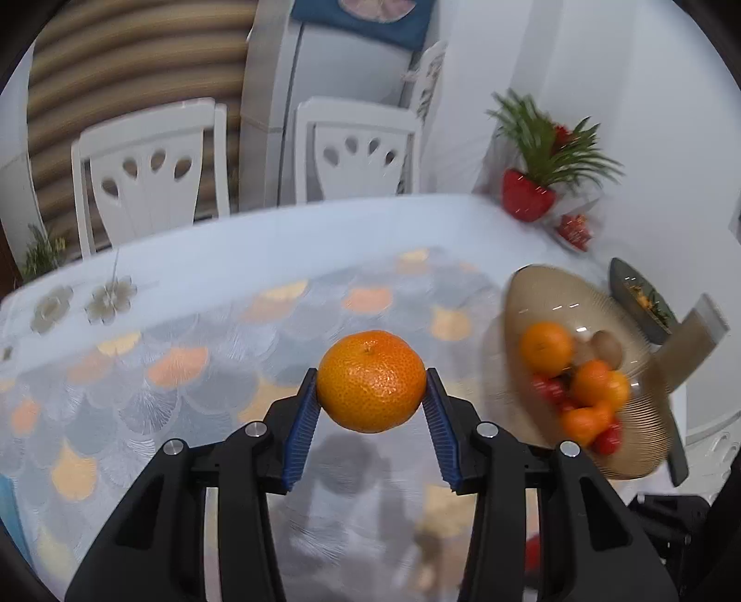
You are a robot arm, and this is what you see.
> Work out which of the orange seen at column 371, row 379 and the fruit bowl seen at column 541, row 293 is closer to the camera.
That would be the orange.
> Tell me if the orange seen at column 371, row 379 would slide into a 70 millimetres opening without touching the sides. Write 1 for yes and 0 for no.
1
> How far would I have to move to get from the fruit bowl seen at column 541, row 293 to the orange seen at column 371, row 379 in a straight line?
~29.2 centimetres
